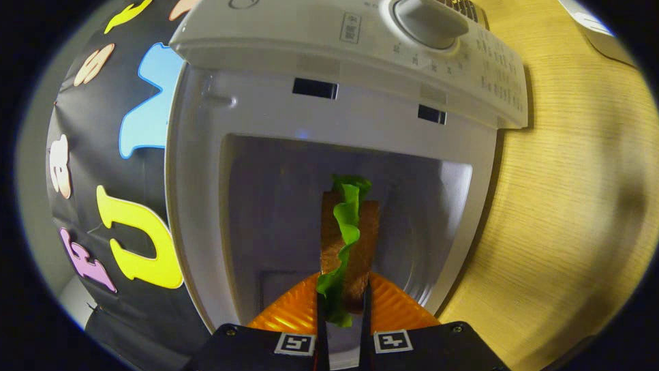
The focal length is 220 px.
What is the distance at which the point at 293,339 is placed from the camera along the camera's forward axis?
6.1cm

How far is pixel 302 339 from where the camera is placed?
62 mm

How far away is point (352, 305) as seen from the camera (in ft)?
0.348

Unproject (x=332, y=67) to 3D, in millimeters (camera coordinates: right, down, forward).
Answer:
(1, -59, 83)

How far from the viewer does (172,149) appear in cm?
8.4

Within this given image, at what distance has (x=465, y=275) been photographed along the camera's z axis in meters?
0.180

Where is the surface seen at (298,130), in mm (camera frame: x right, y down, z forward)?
(-15, -30, 102)

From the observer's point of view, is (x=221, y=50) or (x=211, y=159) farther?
(x=211, y=159)

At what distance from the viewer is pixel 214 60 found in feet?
0.236

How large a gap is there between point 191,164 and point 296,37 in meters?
0.079

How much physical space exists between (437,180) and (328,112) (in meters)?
0.126

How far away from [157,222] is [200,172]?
1.522ft

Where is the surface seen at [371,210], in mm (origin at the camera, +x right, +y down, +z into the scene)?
(23, 16, 121)

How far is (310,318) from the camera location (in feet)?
0.270

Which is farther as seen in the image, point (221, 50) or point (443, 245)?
point (443, 245)

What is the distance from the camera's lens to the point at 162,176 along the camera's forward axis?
0.395 m

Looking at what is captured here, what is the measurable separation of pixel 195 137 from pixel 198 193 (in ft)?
0.102

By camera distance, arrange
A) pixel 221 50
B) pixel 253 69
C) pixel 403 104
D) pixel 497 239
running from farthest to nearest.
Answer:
pixel 497 239 > pixel 403 104 > pixel 253 69 > pixel 221 50

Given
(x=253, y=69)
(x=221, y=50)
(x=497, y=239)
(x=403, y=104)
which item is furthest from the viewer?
(x=497, y=239)

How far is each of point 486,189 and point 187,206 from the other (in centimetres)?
21.4

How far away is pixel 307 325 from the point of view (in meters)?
0.077

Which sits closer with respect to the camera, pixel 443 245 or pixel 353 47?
pixel 353 47

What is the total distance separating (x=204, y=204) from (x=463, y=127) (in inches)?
6.69
